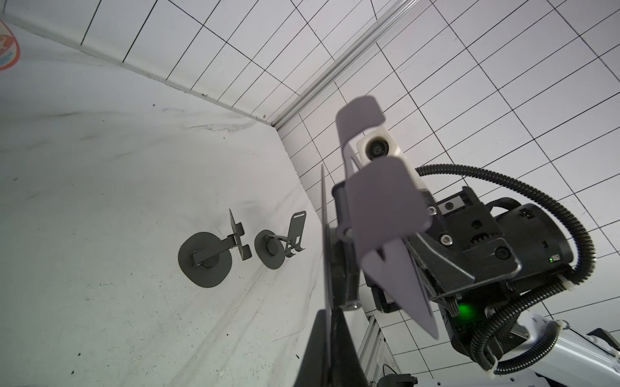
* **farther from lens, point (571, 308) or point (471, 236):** Point (571, 308)
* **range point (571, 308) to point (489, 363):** 52.6 cm
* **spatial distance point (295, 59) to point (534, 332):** 70.7 cm
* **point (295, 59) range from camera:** 62.8 cm
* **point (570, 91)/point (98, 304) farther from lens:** Point (570, 91)
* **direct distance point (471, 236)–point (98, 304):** 35.9 cm
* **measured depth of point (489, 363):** 20.1 cm
